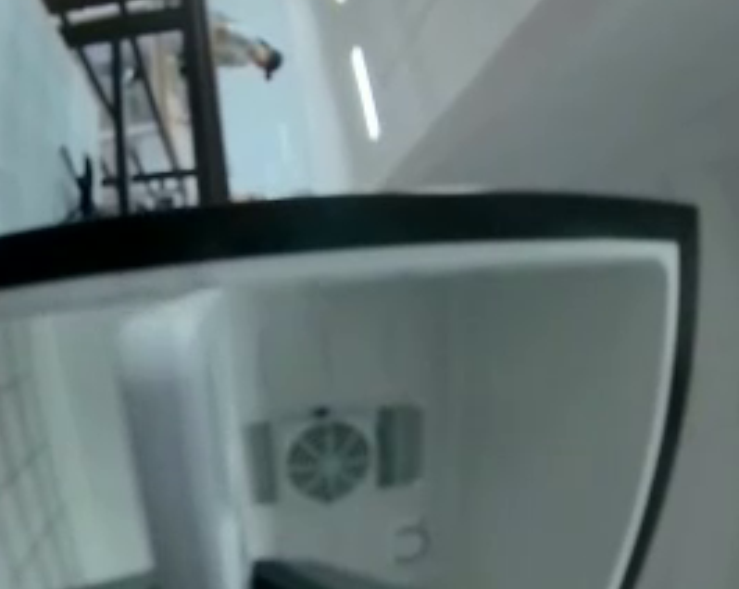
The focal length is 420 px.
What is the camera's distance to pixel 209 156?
884mm

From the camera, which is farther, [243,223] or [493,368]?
[493,368]

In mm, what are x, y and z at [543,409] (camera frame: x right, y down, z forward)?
(124, 76, 293)

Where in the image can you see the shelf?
[190, 534]

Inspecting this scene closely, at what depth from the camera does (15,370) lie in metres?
0.220

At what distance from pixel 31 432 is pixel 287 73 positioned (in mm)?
4775

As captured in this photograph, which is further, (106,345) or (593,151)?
(593,151)

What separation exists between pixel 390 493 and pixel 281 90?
15.170 feet

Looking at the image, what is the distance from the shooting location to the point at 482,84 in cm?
183.1

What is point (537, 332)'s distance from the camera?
0.964 feet

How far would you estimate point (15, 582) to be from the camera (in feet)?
0.547

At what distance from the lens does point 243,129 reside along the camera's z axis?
4.166 m

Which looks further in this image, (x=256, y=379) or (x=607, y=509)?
(x=256, y=379)

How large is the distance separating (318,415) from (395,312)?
115mm

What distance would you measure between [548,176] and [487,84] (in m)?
0.483

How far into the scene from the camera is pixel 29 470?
21.7 centimetres

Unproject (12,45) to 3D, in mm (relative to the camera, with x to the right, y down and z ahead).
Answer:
(-379, -312, 339)

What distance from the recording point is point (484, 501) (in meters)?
0.357
